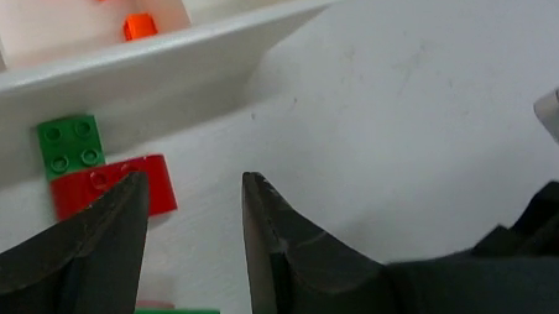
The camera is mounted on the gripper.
Which side of the photo is the green brick at (71,144) not on, left or right?

right

If someone blew on the green brick at (71,144) from the side facing the middle of the photo, which way would it drift in the image, right or left?

left

